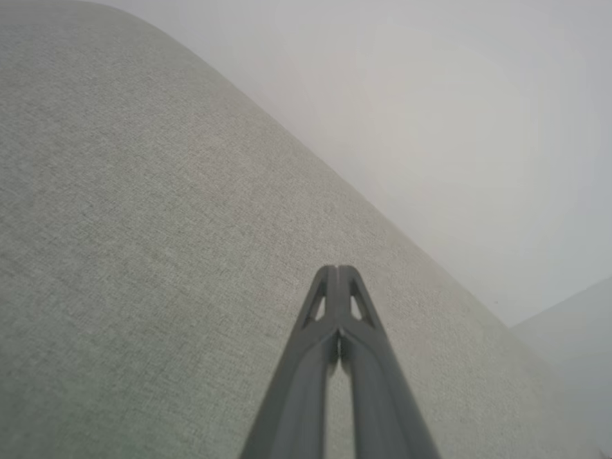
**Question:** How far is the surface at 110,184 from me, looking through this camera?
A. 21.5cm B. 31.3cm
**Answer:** A.

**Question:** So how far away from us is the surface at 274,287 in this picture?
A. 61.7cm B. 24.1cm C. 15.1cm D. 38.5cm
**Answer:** B.

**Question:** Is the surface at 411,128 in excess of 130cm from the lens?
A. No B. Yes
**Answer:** A.

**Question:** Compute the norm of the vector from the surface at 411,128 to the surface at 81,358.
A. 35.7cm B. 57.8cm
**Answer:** B.

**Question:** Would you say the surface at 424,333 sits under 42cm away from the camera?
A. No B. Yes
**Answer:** B.

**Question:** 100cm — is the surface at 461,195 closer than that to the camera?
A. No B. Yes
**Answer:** B.

